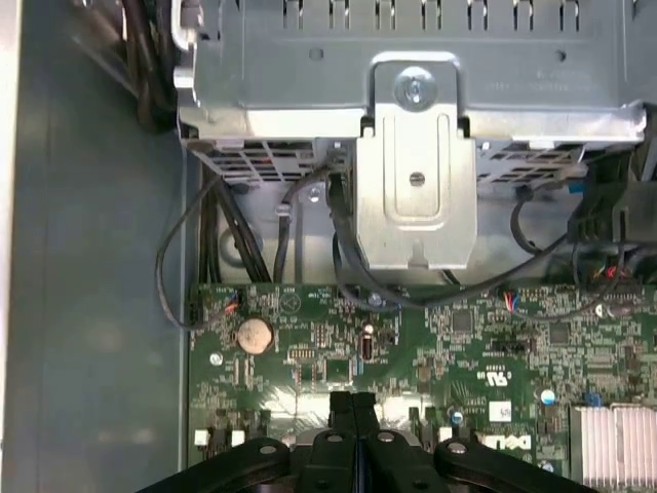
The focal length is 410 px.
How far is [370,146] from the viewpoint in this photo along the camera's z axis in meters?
0.164

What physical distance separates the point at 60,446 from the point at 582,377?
0.861ft

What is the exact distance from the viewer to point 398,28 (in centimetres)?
16.5

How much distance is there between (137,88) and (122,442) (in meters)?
0.147

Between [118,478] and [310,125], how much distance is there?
0.166 meters

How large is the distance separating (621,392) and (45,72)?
31.8 centimetres

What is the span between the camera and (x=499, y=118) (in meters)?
0.167

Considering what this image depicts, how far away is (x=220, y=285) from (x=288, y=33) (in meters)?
0.143

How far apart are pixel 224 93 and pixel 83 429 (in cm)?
13.7

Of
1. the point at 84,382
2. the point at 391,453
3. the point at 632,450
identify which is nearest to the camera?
the point at 391,453

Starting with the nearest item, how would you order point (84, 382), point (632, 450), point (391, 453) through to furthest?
point (391, 453), point (84, 382), point (632, 450)

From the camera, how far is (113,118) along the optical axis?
164mm

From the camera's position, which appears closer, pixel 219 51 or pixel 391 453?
pixel 391 453

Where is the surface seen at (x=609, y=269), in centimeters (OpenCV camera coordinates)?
(16.6, 1.1, 23.6)

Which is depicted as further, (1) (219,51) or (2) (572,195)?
(2) (572,195)

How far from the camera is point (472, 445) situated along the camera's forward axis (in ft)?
0.357

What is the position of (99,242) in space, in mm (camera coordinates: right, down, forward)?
(-86, -3, 154)

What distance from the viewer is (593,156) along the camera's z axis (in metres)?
0.191

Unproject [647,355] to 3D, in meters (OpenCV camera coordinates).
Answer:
(0.191, 0.062, 0.240)

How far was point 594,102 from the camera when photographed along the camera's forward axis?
0.165 metres

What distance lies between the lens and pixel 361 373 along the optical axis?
24.0cm

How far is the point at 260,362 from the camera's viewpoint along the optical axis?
24.1cm

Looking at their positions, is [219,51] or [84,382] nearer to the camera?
[84,382]
